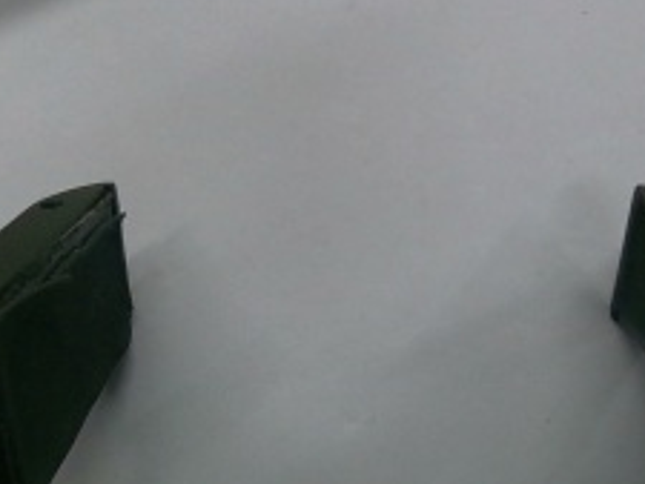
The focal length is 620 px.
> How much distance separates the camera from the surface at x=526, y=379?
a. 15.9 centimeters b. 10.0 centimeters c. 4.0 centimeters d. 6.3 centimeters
b
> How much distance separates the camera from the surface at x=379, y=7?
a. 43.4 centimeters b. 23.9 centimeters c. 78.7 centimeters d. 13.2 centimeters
d
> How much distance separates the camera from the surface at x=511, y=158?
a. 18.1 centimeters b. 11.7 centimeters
b
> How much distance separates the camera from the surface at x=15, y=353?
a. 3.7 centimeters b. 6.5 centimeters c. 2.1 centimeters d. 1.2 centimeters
b
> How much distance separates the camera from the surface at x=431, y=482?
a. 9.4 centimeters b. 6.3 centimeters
a
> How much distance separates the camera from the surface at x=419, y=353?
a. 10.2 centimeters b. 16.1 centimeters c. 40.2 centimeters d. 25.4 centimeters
a
